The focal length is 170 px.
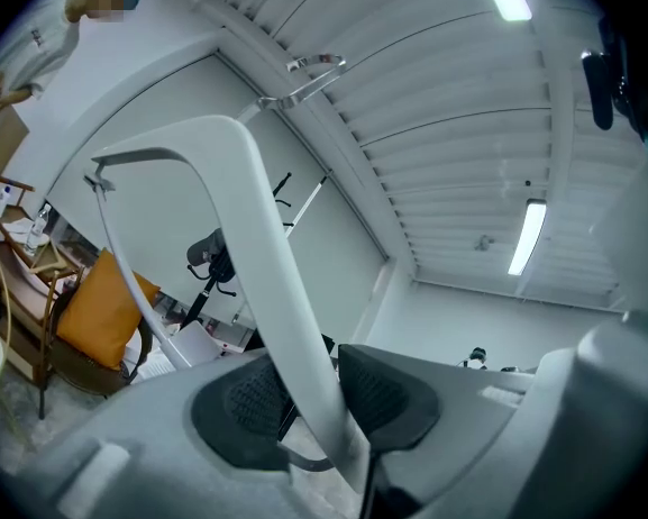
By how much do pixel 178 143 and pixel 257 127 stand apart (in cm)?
169.4

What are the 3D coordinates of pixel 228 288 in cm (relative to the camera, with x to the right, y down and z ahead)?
(-73.5, 22.0, 118.4)

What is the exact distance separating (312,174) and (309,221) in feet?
1.678

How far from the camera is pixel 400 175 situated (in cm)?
181.5

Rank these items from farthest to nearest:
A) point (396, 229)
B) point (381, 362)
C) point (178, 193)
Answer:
point (396, 229), point (178, 193), point (381, 362)

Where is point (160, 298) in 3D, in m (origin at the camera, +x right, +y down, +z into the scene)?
(-1.644, 0.383, 1.257)

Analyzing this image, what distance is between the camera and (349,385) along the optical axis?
0.081m

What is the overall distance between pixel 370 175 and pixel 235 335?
8.045 feet

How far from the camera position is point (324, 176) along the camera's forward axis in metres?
1.784

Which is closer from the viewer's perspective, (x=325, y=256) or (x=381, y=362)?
(x=381, y=362)

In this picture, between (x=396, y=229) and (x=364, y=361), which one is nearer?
(x=364, y=361)

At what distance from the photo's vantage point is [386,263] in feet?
9.130

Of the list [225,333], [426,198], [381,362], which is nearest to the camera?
[381,362]

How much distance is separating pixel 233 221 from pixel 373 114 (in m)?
1.954

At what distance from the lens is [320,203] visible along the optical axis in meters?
1.781

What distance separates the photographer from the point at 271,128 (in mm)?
1314

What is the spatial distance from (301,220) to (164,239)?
1160 millimetres

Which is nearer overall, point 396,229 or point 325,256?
point 325,256

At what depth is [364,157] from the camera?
1780 mm

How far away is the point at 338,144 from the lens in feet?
5.174

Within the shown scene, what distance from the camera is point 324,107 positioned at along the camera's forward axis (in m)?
1.331

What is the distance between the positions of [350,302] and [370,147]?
1.931 meters

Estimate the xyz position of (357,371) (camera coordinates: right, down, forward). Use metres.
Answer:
(0.018, 0.057, 0.076)
